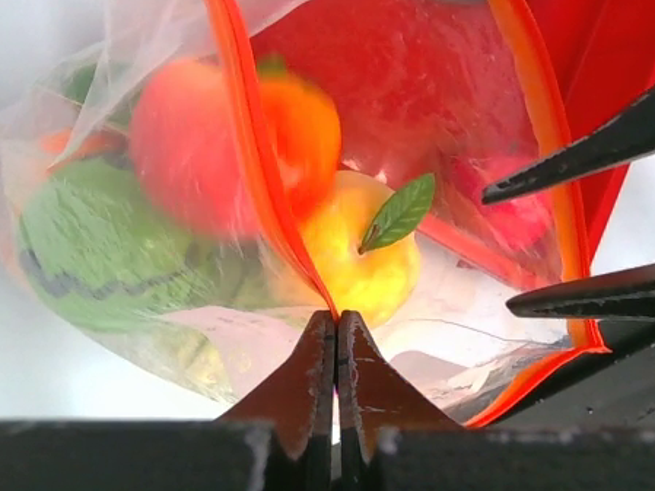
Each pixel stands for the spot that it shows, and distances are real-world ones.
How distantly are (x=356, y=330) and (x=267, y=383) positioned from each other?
37 millimetres

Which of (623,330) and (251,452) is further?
(623,330)

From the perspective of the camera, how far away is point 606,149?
13.9cm

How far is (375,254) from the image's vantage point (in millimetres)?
250

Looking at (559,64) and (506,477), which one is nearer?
(506,477)

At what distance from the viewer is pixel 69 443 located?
3.4 cm

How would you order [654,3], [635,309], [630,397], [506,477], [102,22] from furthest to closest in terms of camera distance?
[630,397] > [654,3] > [102,22] > [635,309] > [506,477]

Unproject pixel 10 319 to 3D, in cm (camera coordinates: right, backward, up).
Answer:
(-18.6, -33.8, -4.4)

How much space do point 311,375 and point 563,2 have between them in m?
0.473

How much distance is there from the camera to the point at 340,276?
0.244 meters

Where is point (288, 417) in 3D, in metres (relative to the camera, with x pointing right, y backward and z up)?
(-0.006, -0.082, -0.025)

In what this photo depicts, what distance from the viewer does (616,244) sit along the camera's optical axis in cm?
50.1

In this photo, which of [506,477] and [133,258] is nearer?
[506,477]

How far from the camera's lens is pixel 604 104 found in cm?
43.1

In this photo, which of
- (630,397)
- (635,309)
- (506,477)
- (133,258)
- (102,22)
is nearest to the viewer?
(506,477)

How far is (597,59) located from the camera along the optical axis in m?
0.459

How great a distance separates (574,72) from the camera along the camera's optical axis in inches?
18.51

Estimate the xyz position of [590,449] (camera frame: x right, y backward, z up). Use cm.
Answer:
(1.6, -3.3, -1.2)

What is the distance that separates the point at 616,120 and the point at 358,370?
9.1 cm

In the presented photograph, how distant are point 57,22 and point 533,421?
45.8cm

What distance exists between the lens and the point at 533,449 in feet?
0.109

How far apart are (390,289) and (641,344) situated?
0.379m

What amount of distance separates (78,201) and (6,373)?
162 mm
